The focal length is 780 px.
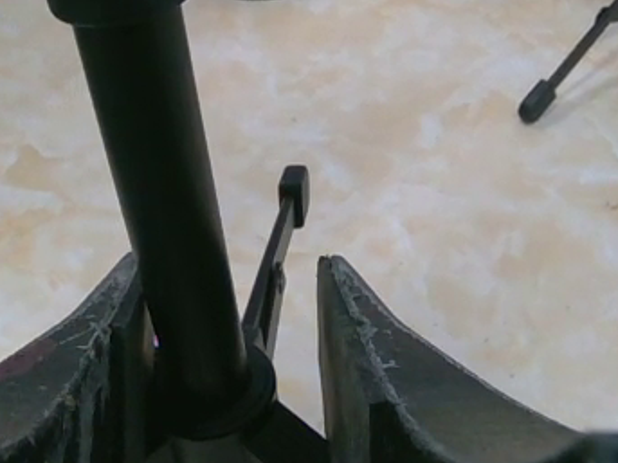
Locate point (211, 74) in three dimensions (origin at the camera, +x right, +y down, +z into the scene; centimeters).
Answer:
(-5.7, -9.2, 45.0)

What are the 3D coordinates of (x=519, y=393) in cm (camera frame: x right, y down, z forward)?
(8.4, 6.4, 32.3)

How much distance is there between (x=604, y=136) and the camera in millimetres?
404

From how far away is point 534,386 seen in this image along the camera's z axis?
1.066ft

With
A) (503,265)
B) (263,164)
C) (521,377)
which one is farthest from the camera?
(263,164)

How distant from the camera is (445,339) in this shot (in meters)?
0.339

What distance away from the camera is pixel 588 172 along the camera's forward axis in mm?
390

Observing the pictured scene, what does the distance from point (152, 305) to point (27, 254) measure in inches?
11.21

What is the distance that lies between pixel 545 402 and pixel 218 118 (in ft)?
0.727

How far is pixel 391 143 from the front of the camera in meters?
0.409

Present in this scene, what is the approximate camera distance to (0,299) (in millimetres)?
363

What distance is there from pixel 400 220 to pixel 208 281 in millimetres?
270

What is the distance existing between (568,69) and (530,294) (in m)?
0.130

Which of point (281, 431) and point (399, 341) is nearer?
point (399, 341)

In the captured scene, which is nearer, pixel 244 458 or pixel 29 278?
pixel 244 458

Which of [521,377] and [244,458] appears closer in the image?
[244,458]

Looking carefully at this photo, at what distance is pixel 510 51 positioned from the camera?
0.447 metres

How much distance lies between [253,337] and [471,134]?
0.966 feet

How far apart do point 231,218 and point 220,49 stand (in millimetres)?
131

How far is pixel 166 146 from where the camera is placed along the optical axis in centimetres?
9.9

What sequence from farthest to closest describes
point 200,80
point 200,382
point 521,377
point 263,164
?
point 200,80 → point 263,164 → point 521,377 → point 200,382

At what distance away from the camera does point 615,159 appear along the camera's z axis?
393 millimetres

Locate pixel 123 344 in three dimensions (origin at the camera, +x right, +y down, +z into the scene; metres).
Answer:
(-0.025, 0.015, 0.106)
